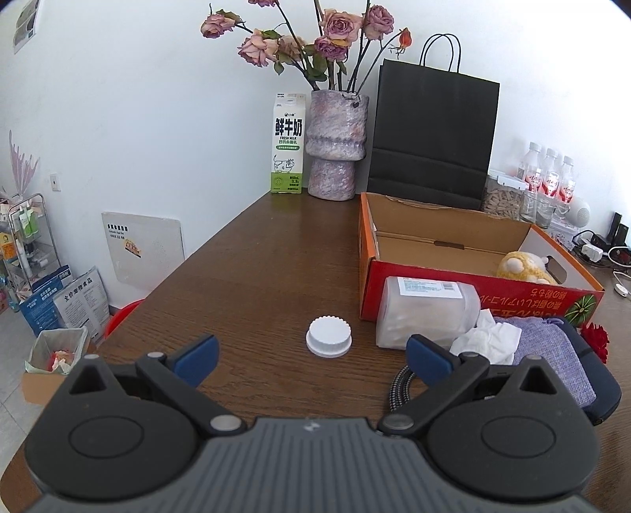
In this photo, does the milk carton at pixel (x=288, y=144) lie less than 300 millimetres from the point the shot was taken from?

No

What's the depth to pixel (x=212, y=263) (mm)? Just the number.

378

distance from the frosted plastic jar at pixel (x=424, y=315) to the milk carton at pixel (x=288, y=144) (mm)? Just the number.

517

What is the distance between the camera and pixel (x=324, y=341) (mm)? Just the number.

245

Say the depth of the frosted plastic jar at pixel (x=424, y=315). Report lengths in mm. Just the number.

232

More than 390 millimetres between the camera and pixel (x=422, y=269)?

No

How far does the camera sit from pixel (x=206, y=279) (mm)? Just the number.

346

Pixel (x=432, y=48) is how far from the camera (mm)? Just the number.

514

